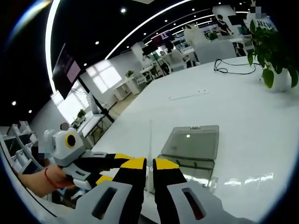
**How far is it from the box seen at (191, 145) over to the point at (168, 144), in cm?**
7.5

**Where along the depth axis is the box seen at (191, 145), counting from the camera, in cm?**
25.8

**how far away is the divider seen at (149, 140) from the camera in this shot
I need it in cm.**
41.1

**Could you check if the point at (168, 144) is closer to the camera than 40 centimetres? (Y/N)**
Y

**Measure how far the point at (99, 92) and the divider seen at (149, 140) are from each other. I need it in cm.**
507.1

